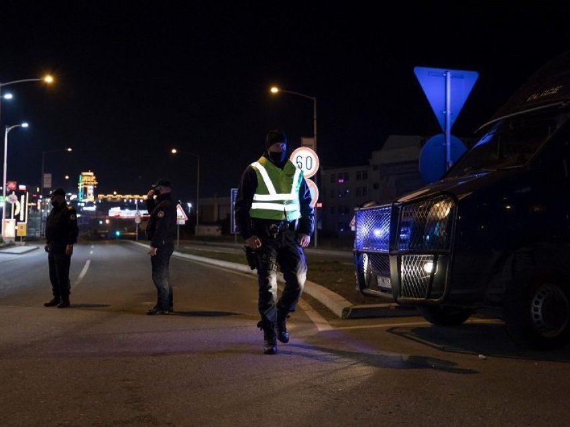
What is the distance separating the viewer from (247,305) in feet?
32.4

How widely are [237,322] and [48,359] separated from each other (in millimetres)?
2746

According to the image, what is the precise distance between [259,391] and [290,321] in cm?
341

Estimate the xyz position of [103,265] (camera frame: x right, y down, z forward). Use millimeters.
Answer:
(-6030, 1728, 20016)

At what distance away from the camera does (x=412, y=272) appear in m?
5.90

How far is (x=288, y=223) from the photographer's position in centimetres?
589

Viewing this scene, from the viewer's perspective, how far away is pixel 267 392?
15.0ft

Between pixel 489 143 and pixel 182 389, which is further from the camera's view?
pixel 489 143

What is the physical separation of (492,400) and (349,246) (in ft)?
127

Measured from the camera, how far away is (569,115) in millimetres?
5914

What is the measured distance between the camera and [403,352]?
19.2ft

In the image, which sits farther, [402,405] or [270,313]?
[270,313]

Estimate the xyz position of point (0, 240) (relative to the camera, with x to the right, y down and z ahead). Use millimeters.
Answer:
(-17566, 1635, 37156)

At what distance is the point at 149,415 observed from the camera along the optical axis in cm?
407

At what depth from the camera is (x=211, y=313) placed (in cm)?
873

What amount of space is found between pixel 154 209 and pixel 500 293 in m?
5.01

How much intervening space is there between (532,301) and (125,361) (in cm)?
379

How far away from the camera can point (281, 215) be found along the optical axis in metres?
5.87

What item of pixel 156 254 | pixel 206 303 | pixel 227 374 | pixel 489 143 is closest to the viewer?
pixel 227 374

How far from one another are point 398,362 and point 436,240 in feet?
3.87

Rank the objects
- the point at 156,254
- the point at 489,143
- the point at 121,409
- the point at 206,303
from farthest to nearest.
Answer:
the point at 206,303
the point at 156,254
the point at 489,143
the point at 121,409

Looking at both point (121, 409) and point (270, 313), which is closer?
point (121, 409)

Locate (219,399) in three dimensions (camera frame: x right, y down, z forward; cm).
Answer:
(-48, 136, 441)
